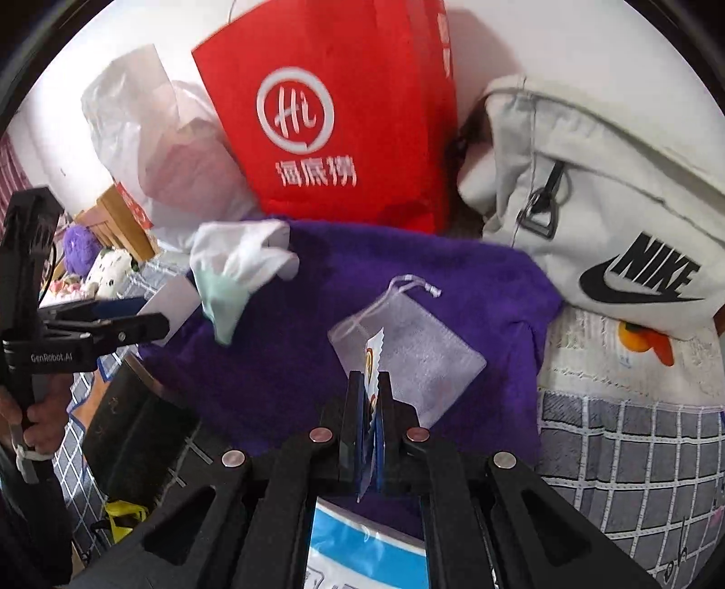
By my estimate, the spot at pixel 175,291 is 17.1 centimeters from the camera.
By my estimate, the spot at pixel 205,182 is 28.4 centimeters from the camera.
Of the spot at pixel 543,456 and the spot at pixel 395,217, the camera is closer to the spot at pixel 543,456.
